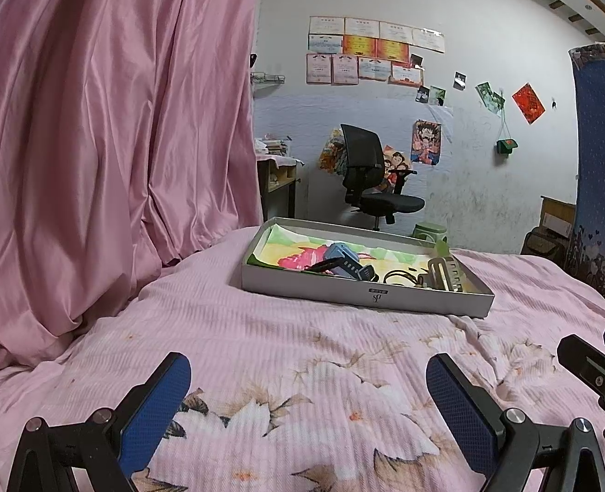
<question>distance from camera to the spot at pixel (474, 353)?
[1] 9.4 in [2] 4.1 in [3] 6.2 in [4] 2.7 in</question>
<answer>1</answer>
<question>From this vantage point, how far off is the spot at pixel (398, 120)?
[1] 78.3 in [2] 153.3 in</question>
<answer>1</answer>
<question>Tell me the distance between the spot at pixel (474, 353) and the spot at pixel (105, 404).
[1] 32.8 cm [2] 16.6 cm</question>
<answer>1</answer>
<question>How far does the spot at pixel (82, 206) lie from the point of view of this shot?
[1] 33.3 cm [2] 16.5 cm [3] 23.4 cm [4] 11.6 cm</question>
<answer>1</answer>
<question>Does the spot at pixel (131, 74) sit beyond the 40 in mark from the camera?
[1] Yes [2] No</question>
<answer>2</answer>
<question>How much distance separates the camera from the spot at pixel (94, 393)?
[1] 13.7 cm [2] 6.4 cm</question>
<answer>1</answer>
